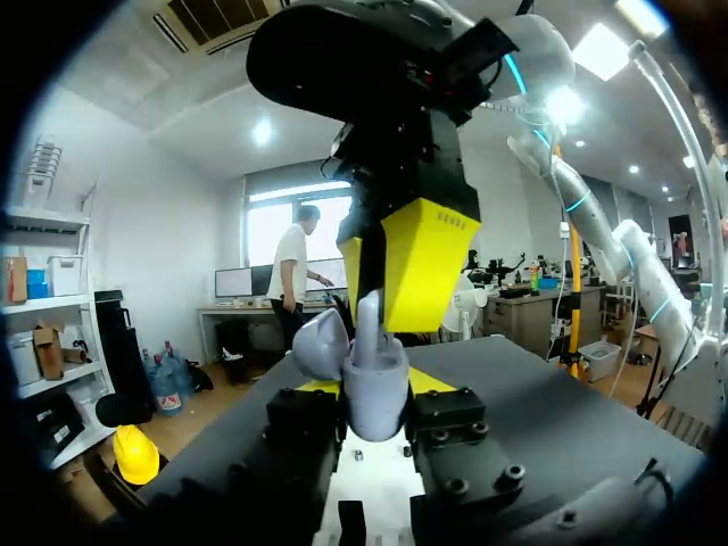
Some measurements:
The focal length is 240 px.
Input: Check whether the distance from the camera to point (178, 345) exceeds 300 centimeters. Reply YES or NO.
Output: NO
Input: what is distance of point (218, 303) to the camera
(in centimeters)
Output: Maybe 251.9 centimeters.
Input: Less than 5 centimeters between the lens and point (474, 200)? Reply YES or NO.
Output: NO
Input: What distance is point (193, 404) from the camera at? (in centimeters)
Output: Maybe 132.6 centimeters.
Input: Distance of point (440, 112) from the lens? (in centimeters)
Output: Close to 7.2 centimeters.
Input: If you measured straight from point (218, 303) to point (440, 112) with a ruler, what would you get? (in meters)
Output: roughly 3.160 meters
